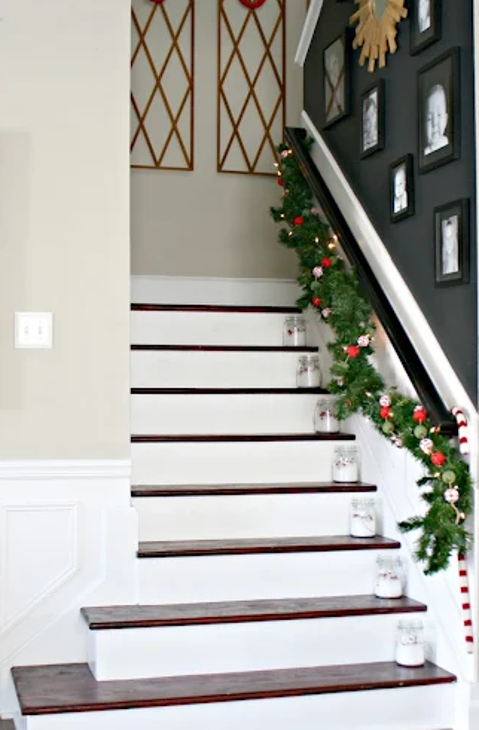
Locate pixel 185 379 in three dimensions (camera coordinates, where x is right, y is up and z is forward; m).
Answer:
(-0.23, -0.06, 4.41)

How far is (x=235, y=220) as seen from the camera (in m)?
5.67

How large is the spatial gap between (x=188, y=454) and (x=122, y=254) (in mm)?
826

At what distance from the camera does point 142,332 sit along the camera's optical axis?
4.67 metres

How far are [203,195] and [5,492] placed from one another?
2579 mm

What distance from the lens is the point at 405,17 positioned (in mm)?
3879

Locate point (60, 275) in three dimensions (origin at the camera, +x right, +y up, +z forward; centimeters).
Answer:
(-60, 30, 358)

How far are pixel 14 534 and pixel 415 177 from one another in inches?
74.1

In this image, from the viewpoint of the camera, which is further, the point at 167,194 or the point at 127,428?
the point at 167,194

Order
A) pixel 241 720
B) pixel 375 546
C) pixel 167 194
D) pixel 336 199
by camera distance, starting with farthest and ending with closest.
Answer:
pixel 167 194 > pixel 336 199 > pixel 375 546 > pixel 241 720

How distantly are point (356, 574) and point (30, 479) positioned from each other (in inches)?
46.3

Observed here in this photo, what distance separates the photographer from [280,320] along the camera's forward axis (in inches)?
190

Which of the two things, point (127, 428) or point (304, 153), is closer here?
point (127, 428)

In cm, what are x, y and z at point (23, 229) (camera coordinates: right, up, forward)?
(-72, 45, 355)

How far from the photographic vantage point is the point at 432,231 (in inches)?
145

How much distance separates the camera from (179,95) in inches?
221

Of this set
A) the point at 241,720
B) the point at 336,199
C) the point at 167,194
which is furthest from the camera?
the point at 167,194

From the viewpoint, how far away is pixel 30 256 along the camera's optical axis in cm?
355

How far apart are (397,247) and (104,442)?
1.33m

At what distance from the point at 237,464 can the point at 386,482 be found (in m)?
0.57

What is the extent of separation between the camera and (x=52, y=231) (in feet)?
11.7

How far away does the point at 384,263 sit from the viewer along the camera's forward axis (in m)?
4.05

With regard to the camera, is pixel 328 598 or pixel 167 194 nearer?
pixel 328 598
